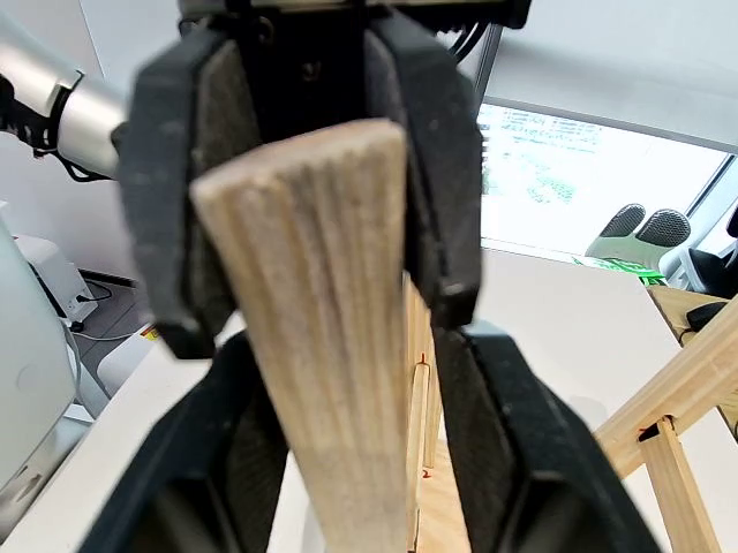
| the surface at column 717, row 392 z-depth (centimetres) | 23.2 |
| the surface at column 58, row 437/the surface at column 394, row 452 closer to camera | surface at column 394, row 452 |
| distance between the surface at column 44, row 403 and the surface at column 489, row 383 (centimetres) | 37.5 |
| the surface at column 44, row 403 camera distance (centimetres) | 28.8 |
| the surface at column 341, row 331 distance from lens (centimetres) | 6.1 |
